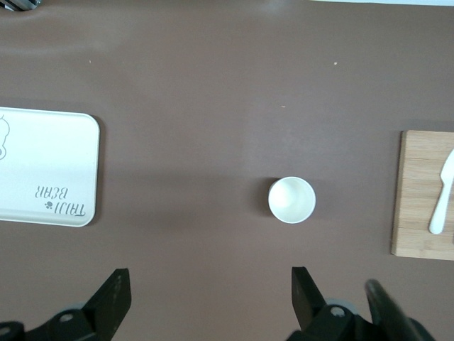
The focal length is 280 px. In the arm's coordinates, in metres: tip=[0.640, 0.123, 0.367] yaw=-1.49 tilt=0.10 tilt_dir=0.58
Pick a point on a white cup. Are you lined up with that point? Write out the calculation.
White cup: at (291, 195)
Where the gripper would land: (230, 196)
Offset right in the image ~ 0.115 m
Offset up in the image ~ 0.003 m
Image right, in the arm's axes = (cos(yaw), sin(yaw)) = (cos(-1.49), sin(-1.49)) = (0.081, -0.997)
Image up, in the arm's axes = (-sin(yaw), cos(yaw)) = (0.997, 0.081)
Move = offset right * image right + offset up * image up = 0.115 * (0.081, -0.997) + 0.003 * (0.997, 0.081) = (0.012, -0.114) m
Target = tip + move = (0.640, 0.123) + (0.012, -0.114) = (0.652, 0.009) m
Length of the move = sqrt(0.012**2 + (-0.114)**2) = 0.115 m
Lined up (within 0.02 m)? 0.115 >= 0.02, so no
